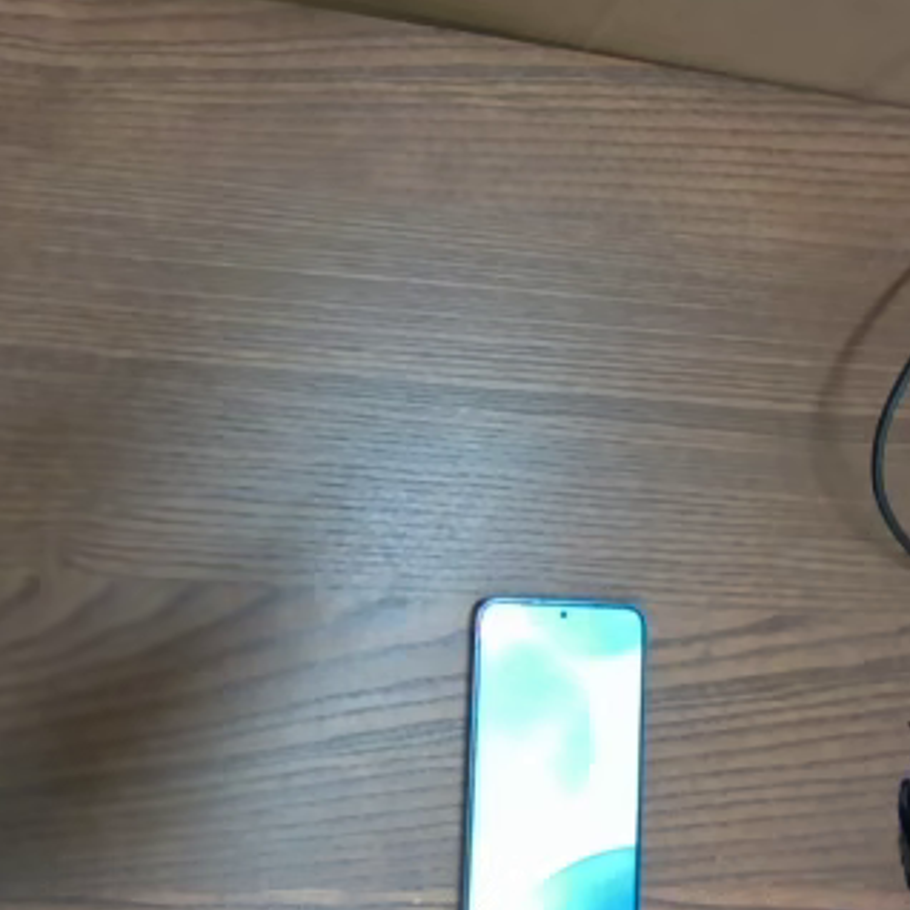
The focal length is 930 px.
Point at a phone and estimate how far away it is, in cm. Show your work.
Position in the image: (556, 659)
Opposite edges: (469, 781), (638, 787)
Apparent size = √((638 − 469)² + (787 − 781)²) = 169 px
Physical size ≈ 7.3 cm
Depth = focal length × physical size / apparent size = 930 × 7.3 / 169 = 40.2 cm
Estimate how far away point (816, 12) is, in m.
0.401
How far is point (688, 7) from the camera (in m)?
0.404
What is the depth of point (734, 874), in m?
0.406
